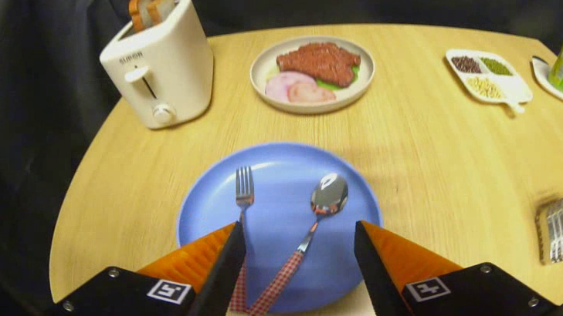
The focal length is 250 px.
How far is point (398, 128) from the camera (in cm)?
32.1
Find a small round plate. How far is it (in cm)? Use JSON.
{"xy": [264, 69], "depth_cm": 43.2}
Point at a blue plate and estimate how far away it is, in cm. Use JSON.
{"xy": [288, 163], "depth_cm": 28.5}
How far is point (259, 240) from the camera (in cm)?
22.5
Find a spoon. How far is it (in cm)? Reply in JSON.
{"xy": [329, 196], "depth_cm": 23.7}
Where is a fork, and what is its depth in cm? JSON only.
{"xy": [243, 173], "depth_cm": 27.8}
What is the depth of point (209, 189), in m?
0.26
